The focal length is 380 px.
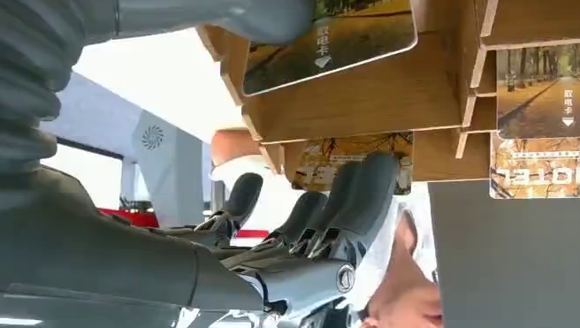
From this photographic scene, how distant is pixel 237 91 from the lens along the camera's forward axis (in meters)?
0.170

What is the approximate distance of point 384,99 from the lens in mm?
185

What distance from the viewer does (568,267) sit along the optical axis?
0.282m

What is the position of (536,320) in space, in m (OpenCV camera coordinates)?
(0.185, 0.118, 0.271)

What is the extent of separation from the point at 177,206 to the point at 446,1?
4.515 feet

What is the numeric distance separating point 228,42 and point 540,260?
0.946 feet

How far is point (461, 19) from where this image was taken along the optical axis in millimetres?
161

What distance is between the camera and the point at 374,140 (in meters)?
0.201

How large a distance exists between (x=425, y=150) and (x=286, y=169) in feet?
0.250

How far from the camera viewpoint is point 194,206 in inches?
59.93

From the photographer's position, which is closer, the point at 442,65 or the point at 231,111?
the point at 442,65

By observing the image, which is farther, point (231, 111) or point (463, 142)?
point (231, 111)

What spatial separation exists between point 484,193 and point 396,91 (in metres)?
0.191

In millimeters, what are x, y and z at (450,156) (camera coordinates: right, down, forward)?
(85, -4, 195)

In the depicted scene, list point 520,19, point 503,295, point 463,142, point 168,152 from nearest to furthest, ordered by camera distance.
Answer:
point 520,19
point 463,142
point 503,295
point 168,152

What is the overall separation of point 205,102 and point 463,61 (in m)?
0.370

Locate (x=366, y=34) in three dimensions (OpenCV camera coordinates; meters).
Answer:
(0.023, -0.039, 0.113)

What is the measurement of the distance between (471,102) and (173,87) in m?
0.351

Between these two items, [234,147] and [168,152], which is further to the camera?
[168,152]

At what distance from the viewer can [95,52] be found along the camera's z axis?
1.183 feet

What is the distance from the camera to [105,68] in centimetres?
39.0

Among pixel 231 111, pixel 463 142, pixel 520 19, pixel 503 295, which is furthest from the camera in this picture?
pixel 231 111

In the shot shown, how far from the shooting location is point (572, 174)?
7.09 inches
